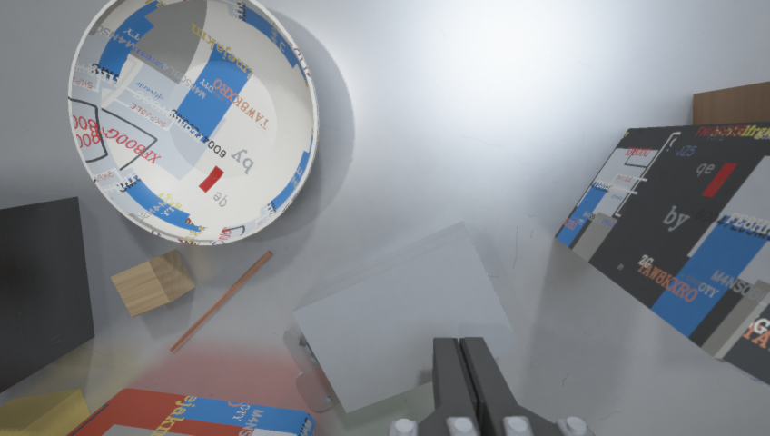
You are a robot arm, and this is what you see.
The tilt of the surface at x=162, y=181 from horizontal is 34 degrees.
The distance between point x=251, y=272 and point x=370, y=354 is 75 millimeters.
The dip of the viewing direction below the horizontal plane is 77 degrees.
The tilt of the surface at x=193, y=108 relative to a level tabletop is 0 degrees.
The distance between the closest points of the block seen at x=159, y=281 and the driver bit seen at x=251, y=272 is 13 millimeters.
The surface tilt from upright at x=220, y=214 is 51 degrees.
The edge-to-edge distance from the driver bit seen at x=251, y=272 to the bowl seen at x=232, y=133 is 23 millimeters.
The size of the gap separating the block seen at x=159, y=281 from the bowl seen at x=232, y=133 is 19 millimeters.
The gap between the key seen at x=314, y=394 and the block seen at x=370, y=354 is 7 millimeters.
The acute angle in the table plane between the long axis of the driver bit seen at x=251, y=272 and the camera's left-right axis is 44 degrees.
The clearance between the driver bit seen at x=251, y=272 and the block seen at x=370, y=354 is 25 millimeters.
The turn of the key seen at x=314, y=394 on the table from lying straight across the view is 61 degrees.
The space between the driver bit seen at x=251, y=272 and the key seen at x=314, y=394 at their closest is 33 millimeters.
